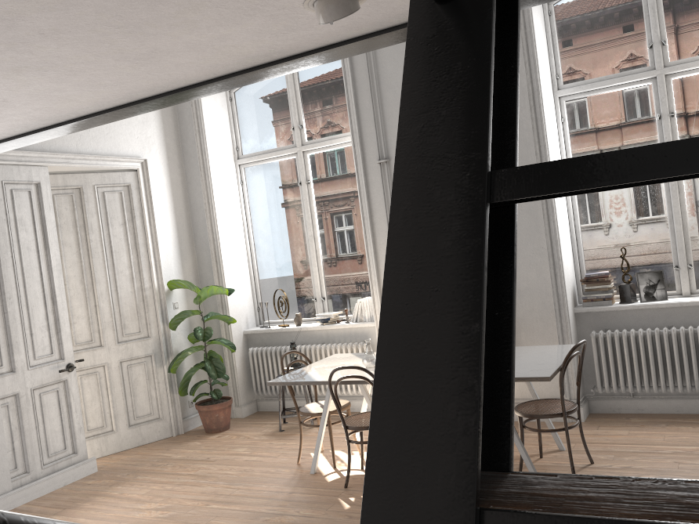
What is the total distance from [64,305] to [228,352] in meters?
2.01

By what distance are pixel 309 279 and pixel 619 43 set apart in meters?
3.91

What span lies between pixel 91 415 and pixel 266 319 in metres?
2.19

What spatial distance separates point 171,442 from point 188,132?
3.35 metres

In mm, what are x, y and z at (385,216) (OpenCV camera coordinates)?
(344, -439, 6707)

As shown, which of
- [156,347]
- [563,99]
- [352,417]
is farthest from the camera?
[156,347]

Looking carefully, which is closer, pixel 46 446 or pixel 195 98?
pixel 195 98

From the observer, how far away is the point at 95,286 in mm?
6885

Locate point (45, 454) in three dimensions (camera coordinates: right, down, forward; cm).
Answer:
(-262, 166, 599)

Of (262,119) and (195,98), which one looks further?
(262,119)

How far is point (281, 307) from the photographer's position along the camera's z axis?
7.98m

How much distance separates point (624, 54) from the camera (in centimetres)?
605

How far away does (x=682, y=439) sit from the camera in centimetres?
522

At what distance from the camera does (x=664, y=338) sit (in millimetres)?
5707

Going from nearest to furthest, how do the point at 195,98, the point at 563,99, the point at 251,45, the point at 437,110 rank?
the point at 437,110
the point at 251,45
the point at 195,98
the point at 563,99

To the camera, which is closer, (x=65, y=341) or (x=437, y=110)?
(x=437, y=110)

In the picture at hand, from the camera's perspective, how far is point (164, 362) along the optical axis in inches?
286

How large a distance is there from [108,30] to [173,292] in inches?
227

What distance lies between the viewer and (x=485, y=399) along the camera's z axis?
52 centimetres

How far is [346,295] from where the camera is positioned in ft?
24.8

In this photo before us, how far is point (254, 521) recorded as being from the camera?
4.70m

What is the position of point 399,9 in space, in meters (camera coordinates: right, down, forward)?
(0.15, -0.76, 2.08)

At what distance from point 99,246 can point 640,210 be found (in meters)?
5.13
